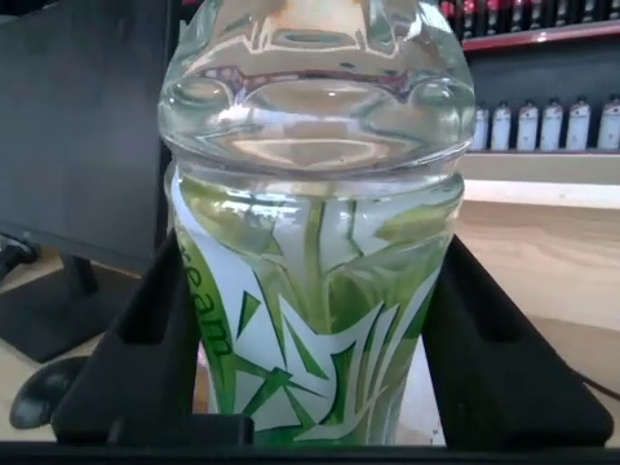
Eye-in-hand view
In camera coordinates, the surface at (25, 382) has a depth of 15.9 inches.
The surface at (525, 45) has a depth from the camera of 67.2 inches.
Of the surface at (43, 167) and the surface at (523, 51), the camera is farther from the surface at (523, 51).
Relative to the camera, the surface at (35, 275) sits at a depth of 24.6 inches.
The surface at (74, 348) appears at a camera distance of 17.8 inches.
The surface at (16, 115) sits 20.4 inches from the camera.
